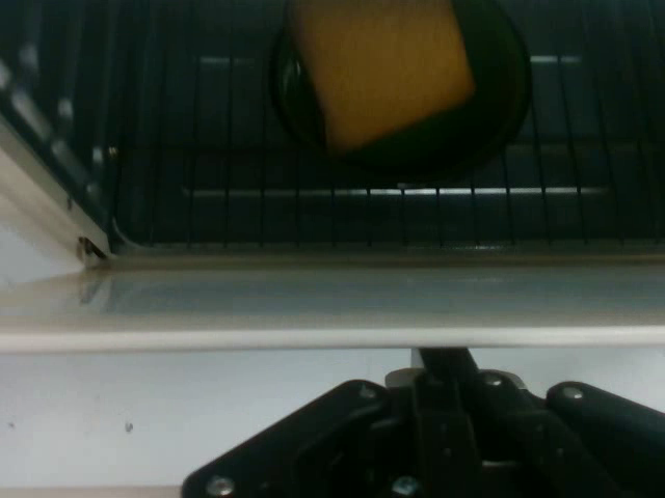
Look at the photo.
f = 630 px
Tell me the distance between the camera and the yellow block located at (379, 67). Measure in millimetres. 371 mm
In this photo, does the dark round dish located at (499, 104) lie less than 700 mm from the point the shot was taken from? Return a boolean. true
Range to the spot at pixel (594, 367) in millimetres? 427 mm
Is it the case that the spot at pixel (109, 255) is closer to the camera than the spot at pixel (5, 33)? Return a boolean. false
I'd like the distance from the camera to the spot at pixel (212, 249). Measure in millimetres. 406 mm
